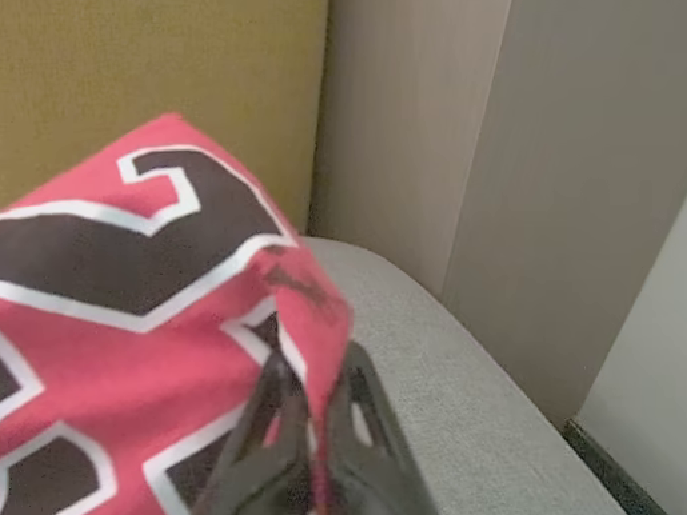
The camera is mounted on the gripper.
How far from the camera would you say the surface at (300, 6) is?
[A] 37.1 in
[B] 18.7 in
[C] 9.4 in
B
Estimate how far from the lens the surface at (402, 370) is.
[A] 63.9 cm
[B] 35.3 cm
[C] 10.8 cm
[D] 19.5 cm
B
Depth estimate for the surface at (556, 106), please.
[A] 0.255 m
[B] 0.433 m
B
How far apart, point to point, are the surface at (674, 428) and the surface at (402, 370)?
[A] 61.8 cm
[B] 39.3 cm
B
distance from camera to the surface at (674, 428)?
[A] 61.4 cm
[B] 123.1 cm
A
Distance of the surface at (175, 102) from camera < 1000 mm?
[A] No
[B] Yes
B
